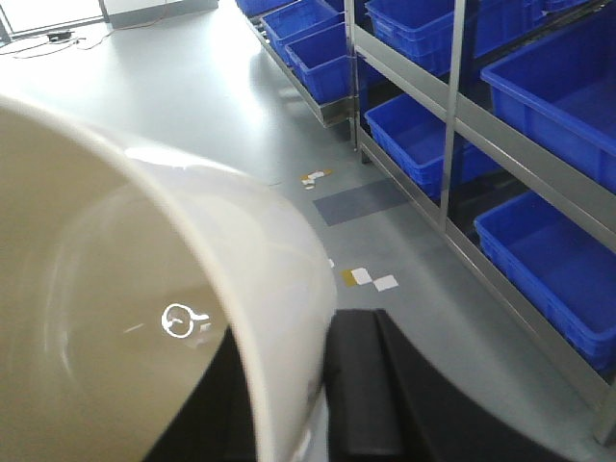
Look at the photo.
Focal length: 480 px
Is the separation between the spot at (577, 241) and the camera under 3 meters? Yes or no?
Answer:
yes
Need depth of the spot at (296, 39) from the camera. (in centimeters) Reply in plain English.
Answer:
The distance between the lens and the spot at (296, 39) is 226.4 centimeters.
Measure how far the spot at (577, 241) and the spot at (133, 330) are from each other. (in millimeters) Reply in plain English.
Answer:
The straight-line distance between the spot at (577, 241) and the spot at (133, 330) is 1357 millimeters.
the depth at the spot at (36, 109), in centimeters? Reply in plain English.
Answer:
Measured from the camera, the spot at (36, 109) is 10.2 centimeters away.
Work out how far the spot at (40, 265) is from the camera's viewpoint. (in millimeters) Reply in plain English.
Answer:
In camera coordinates, the spot at (40, 265) has a depth of 158 millimeters.
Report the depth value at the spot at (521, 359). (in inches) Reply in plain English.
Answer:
The spot at (521, 359) appears at a camera distance of 48.8 inches.
